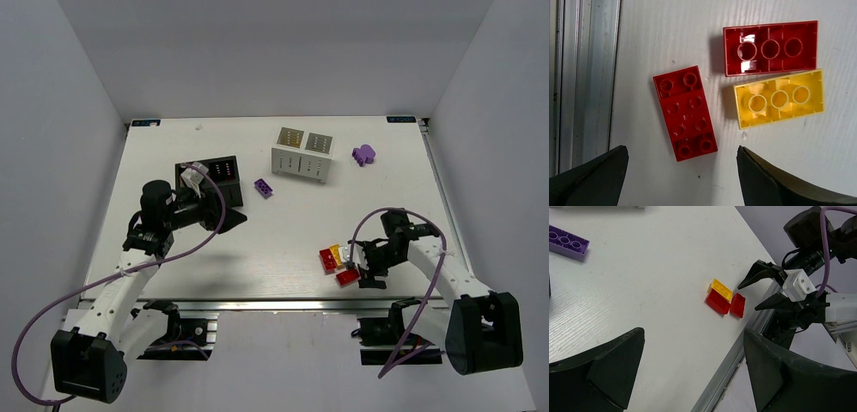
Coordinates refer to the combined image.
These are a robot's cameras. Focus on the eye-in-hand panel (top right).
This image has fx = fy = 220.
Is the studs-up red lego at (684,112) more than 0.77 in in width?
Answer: yes
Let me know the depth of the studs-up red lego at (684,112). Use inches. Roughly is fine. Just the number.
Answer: 6
